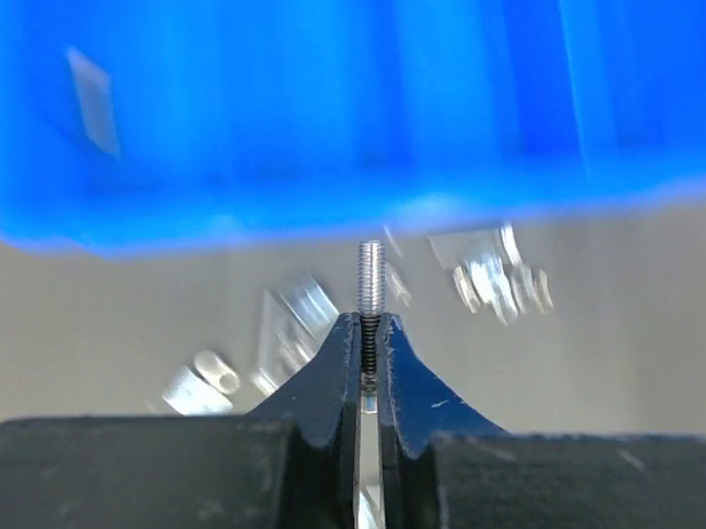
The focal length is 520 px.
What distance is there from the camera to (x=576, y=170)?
0.223 metres

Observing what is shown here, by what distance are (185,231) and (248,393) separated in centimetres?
9.5

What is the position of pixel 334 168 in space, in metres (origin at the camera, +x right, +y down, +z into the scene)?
(-0.010, -0.053, 0.289)

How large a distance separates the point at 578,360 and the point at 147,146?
0.271 meters

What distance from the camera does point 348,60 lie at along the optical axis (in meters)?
0.293

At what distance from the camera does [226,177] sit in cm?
28.2

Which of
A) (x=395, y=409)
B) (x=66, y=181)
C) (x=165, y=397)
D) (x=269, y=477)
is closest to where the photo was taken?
(x=269, y=477)

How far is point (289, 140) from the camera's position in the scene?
0.287 metres

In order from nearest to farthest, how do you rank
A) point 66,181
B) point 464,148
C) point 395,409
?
1. point 395,409
2. point 66,181
3. point 464,148

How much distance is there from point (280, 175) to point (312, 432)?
0.228 m

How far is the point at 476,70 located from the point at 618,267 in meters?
0.146

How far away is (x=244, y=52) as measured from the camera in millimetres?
287

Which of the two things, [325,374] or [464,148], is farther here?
[464,148]

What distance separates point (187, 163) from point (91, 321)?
0.096 metres

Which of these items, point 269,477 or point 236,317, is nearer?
point 269,477

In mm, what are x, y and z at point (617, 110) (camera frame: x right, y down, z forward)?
(150, -88, 289)

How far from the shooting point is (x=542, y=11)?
0.287 metres

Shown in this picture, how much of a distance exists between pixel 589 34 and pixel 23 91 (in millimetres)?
288

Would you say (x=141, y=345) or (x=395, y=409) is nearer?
(x=395, y=409)

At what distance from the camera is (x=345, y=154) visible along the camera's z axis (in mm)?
290

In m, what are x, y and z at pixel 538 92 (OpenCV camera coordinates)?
(0.105, -0.097, 0.290)

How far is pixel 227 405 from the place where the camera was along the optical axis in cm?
27.8

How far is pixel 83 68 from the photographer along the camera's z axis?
274 millimetres
